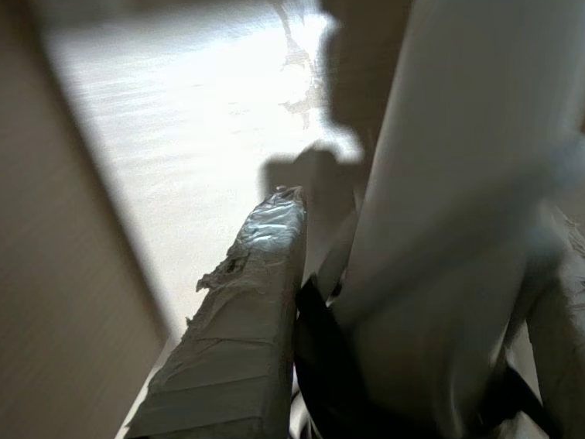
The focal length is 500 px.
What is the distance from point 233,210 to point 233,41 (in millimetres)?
54

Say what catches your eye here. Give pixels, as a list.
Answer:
- drawer floor (194, 124)
- black tie (333, 369)
- hair dryer handle (473, 148)

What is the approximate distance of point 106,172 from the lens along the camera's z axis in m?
0.169

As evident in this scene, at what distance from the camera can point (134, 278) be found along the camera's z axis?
18.8 cm

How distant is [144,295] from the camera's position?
193 millimetres

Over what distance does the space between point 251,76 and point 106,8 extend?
41mm

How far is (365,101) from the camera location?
15.1cm

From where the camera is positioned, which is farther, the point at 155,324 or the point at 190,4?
the point at 155,324

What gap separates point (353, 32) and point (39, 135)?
0.304 ft

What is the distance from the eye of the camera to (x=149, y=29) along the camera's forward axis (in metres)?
0.146

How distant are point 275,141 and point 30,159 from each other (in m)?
0.067

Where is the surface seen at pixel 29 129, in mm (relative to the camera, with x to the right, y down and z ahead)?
(-71, -24, 149)

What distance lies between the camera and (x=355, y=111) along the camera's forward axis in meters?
0.153

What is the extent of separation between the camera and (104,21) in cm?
14.7

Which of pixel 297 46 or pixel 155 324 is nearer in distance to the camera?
pixel 297 46

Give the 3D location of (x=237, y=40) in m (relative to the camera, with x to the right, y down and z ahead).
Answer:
(-0.015, -0.050, 0.145)

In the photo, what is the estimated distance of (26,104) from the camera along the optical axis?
14.8 centimetres
